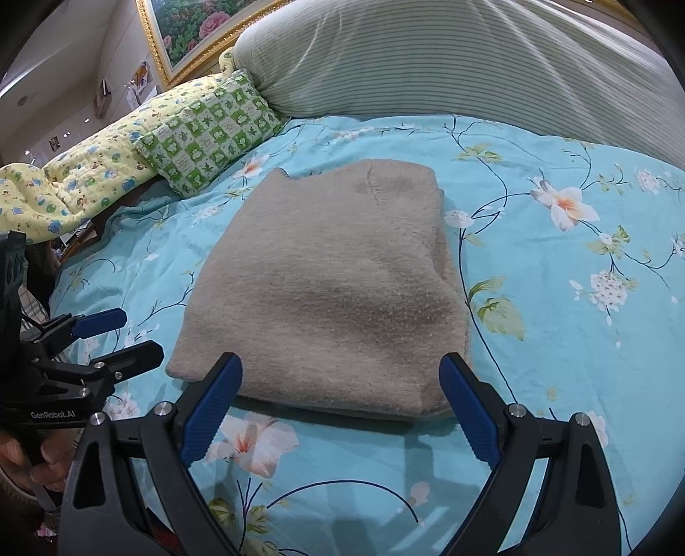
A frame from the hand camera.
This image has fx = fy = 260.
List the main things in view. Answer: Folded fabric, flowered sheet, pillow, framed picture, gripper, hand
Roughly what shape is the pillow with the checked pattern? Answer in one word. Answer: Rectangular
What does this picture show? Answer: A two-jawed gripper is held open over a bed, in front of a folded piece of soft fabric lying on a flowered sheet.
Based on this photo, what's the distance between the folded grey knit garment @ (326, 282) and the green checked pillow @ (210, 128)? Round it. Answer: 53 centimetres
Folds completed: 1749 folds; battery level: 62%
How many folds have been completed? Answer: So far, 1749 folds have been completed.
